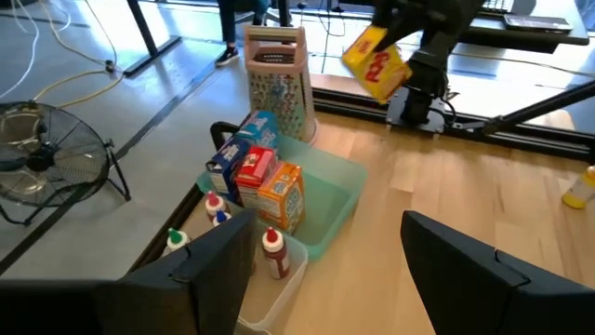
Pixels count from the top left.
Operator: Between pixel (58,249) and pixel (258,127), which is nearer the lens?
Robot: pixel (258,127)
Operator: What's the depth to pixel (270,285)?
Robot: ~46.4 cm
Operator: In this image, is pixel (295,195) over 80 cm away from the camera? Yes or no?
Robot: no
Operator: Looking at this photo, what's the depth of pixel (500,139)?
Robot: ~64.7 cm
